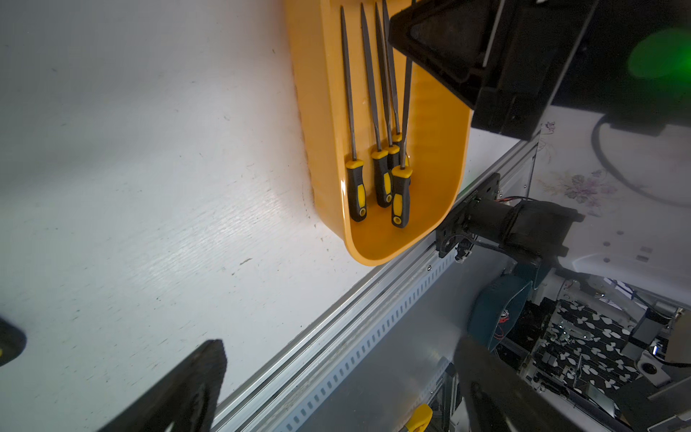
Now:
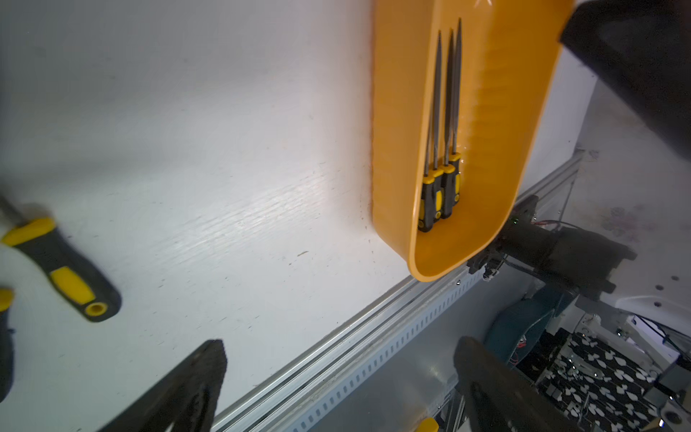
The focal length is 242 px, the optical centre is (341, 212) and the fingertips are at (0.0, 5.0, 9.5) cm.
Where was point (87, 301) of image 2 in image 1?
out of view
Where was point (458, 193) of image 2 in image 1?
[409, 176]
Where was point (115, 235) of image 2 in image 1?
[5, 271]
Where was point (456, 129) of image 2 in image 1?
[396, 108]
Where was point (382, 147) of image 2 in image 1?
[311, 145]
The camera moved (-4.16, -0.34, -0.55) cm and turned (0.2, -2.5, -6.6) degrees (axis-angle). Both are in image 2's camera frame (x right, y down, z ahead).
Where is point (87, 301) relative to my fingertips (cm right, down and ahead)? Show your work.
In image 1: out of view, so can't triangulate
Depth ≈ 12.9 cm
Right of the camera ≈ -13.6 cm
Down from the camera ≈ 4.5 cm
Offset = (right, down, depth) - fingertips = (-13.6, 4.5, 12.9) - (0.0, 5.0, 9.5) = (-13.6, -0.5, 3.4) cm
If I closed now, would that point be between the fingertips? no
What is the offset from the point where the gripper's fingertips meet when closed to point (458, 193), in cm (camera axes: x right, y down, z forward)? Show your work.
In image 1: (409, 176)
Lens distortion: small
With the camera's turn undone = (409, 176) rotated by (-0.2, 2.5, 6.6) degrees = (424, 185)
Shift in x = 424 - 458 = -34 px
Pixels from centre = 424 - 341 = 83 px
Depth = (focal length * move right - pixels from centre * move ahead) / shift = (242 * (-4.16) - 83 * (-0.55)) / (-34) = (-1006.72 - (-45.65)) / (-34) = -961.07 / (-34) = 28.3 cm
Right of the camera = (x - centre x) * depth / focal length = (458 - 341) * 28.3 / 242 = 13.7 cm
Down from the camera = (y - centre y) * depth / focal length = (193 - 212) * 28.3 / 242 = -2.2 cm
Offset = (right, down, depth) - fingertips = (13.7, -2.2, 28.3) - (0.0, 5.0, 9.5) = (13.7, -7.2, 18.8) cm
If I closed now, would that point be between the fingertips? no
